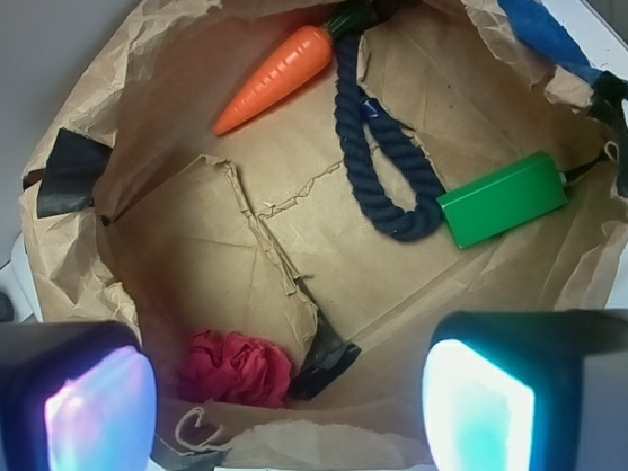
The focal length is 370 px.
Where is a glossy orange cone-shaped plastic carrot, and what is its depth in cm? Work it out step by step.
Location: (275, 78)
Edge pixels: (277, 48), (308, 83)
Span in pixels = sqrt((308 - 277)^2 + (83 - 48)^2) = 47 px
Real span ≈ 3.0 cm
Distance = focal length * real span / span in pixels = 370 * 3.0 / 47 = 23.6 cm
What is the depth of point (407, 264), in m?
0.227
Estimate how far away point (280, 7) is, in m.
0.218
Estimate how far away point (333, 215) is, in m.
0.239
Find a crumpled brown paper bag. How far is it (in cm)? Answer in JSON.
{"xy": [139, 144], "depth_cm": 24.2}
